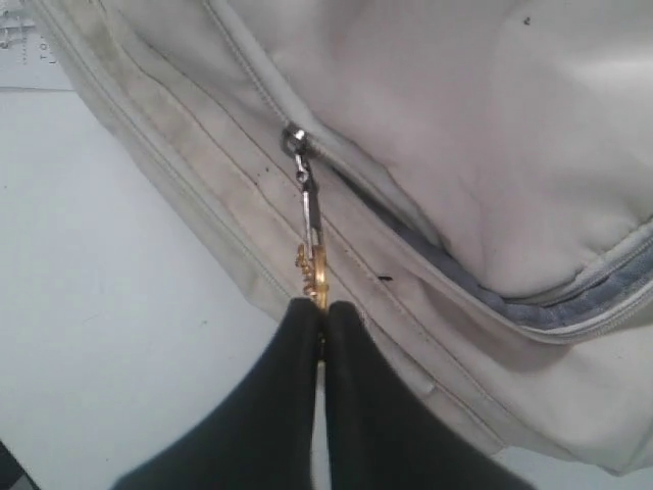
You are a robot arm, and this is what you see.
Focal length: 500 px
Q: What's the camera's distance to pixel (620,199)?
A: 8.2in
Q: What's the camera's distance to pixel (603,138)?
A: 8.1in
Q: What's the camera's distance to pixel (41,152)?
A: 12.3in
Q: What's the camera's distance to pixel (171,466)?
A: 2.5in
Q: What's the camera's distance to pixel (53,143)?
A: 12.3in
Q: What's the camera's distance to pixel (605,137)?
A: 8.1in
